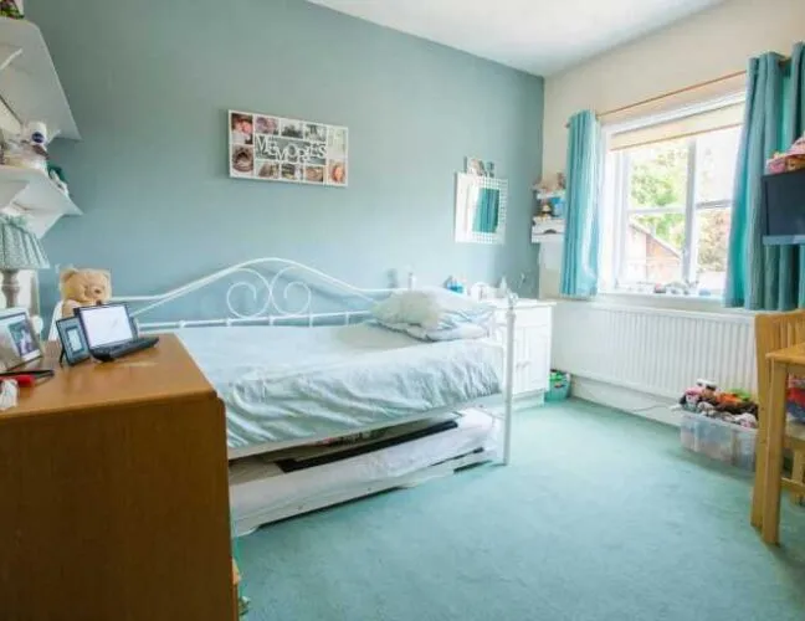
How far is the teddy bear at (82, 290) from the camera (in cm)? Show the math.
Opposite edges: (60, 291), (112, 291)
Real span ≈ 19.0 cm
Span in the image = 112 - 60 = 52 px
Focal length ≈ 470 px
Depth = focal length · real span / span in the image = 470 · 19.0 / 52 = 171.7 cm
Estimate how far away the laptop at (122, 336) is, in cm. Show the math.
Opposite edges: (93, 357), (155, 336)
Real span ≈ 16.0 cm
Span in the image = √((155 - 93)² + (357 - 336)²) = 65 px
Depth = focal length · real span / span in the image = 470 · 16.0 / 65 = 115.7 cm
